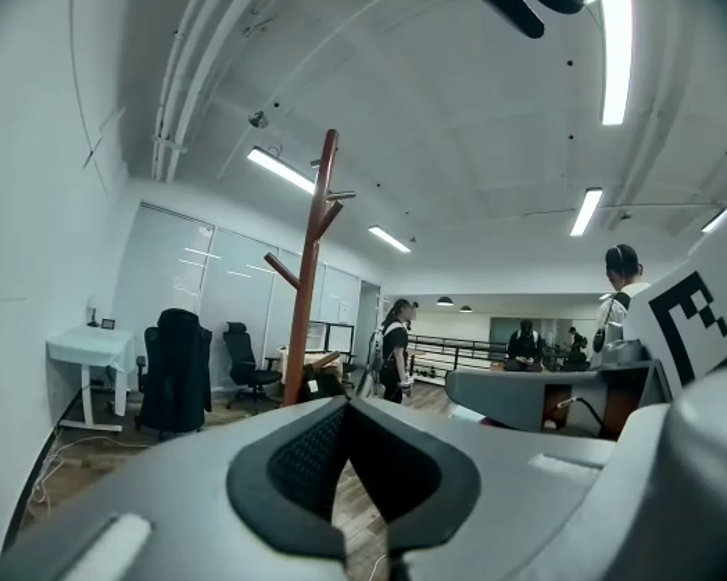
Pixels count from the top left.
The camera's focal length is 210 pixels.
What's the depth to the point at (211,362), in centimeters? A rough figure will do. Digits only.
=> 230
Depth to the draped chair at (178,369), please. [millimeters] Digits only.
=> 1151
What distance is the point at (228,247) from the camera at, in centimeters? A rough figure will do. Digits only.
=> 254
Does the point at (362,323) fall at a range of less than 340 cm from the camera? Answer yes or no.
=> no
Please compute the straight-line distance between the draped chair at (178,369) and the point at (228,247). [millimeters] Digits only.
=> 1904
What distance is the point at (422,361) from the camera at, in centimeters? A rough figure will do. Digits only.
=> 475
